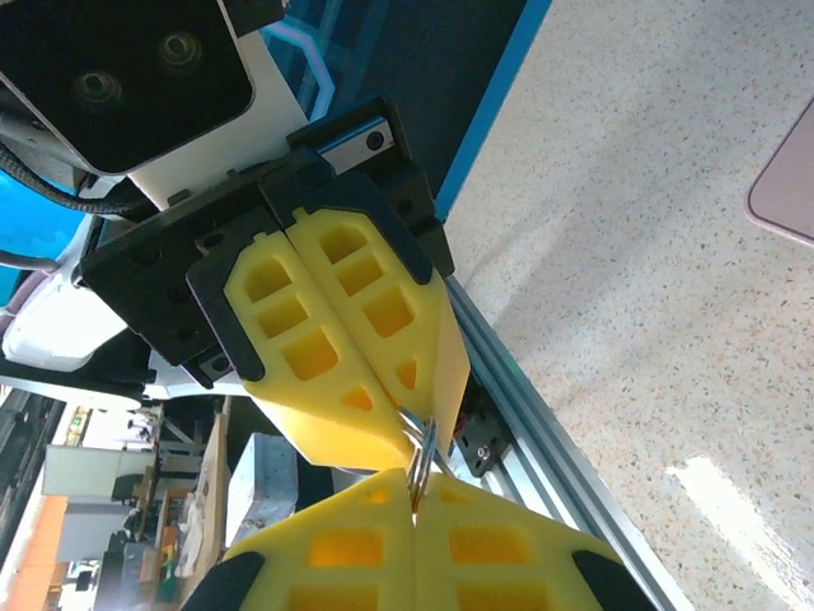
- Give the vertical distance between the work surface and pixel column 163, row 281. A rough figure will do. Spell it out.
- Three hundred forty-four millimetres.
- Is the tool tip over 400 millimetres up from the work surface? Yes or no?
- No.
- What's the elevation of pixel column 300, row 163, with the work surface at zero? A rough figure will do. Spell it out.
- Three hundred eighteen millimetres.
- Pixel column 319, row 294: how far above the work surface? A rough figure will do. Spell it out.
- Three hundred twelve millimetres.
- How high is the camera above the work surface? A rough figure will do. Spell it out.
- Three hundred forty-five millimetres.
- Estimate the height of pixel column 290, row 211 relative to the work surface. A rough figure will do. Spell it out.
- Three hundred nineteen millimetres.
